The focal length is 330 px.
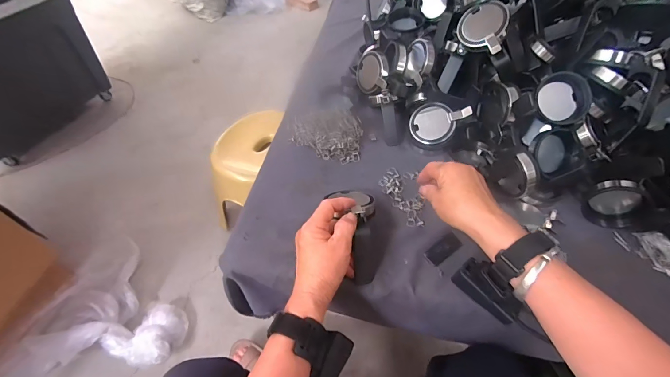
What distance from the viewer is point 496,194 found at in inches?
19.47

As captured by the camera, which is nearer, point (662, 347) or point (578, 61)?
point (662, 347)

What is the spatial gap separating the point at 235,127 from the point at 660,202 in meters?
0.90

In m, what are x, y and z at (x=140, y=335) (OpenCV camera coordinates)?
(-0.449, 0.338, 0.765)

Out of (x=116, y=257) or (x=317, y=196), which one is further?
(x=116, y=257)

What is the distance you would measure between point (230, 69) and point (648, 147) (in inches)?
61.61

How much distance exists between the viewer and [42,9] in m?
1.13

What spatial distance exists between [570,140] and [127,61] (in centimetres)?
196.6

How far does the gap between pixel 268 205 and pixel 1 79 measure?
1.24m

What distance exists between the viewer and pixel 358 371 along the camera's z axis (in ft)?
2.52

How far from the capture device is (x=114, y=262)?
2.996ft

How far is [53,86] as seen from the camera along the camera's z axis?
1240 millimetres

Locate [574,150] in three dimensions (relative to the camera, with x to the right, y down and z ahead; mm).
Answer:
(344, -55, 477)

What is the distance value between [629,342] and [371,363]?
0.61 metres

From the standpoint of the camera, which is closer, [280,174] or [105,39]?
[280,174]

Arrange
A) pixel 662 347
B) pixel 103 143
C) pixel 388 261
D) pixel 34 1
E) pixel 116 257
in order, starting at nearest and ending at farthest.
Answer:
pixel 662 347
pixel 388 261
pixel 116 257
pixel 34 1
pixel 103 143

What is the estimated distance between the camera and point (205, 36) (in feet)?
6.01

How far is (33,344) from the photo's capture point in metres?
0.76

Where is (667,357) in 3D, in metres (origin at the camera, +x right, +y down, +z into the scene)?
(0.253, 0.129, 0.252)

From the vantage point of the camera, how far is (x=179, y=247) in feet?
3.30

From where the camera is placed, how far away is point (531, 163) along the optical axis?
0.43 metres

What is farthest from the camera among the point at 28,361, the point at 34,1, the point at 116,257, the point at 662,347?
the point at 34,1

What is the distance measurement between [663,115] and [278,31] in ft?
5.86
